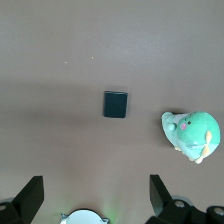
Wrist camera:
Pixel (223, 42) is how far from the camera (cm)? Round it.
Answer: Roughly 54 cm.
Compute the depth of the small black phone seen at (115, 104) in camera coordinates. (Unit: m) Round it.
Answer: It's 0.58 m away.
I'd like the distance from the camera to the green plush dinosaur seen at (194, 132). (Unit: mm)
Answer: Close to 440 mm.
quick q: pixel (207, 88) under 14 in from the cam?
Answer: No
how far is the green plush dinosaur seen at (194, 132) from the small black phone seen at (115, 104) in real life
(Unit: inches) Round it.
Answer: Around 10 in, point to point.
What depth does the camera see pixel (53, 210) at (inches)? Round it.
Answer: The depth is 28 in.
